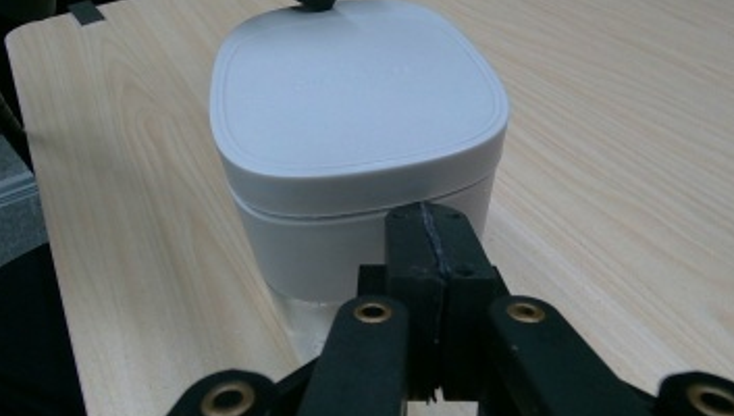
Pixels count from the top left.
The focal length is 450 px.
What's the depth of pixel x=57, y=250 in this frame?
236 mm.
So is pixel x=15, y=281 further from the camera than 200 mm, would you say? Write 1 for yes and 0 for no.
1
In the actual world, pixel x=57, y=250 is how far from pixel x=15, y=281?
71 mm.
